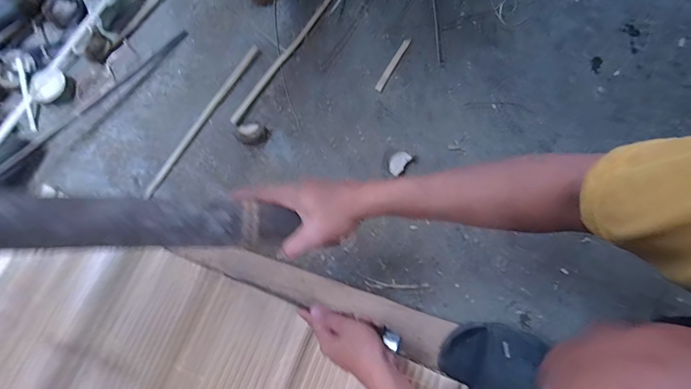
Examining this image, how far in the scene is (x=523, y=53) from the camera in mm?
777

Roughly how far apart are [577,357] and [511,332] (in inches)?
14.38

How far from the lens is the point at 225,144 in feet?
2.409

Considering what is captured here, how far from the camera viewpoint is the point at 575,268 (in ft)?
2.152

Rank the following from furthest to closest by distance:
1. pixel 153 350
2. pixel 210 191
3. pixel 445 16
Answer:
pixel 445 16 > pixel 210 191 > pixel 153 350

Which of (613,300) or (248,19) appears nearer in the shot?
(613,300)

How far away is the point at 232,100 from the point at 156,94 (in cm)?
17.2

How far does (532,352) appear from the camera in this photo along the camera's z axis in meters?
0.526

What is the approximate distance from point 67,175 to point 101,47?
28.7 cm

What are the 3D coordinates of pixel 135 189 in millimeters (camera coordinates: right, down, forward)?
(-438, -10, 727)

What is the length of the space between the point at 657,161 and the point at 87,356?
0.796 m

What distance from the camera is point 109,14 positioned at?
2.539 ft

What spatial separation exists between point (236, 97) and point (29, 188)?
46.1 centimetres

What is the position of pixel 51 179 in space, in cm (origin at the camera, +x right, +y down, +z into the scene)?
(-61.1, -3.1, 72.5)

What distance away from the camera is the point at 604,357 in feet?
0.678

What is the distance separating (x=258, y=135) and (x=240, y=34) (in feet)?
0.883

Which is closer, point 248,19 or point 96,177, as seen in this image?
point 96,177

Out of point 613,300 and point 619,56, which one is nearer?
point 613,300

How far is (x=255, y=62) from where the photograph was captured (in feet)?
2.582

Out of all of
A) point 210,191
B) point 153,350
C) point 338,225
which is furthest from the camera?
point 210,191

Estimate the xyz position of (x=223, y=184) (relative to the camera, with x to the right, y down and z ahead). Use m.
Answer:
(-0.252, -0.021, 0.719)

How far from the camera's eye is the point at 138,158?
29.28 inches

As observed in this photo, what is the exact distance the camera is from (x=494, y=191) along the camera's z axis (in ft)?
1.276
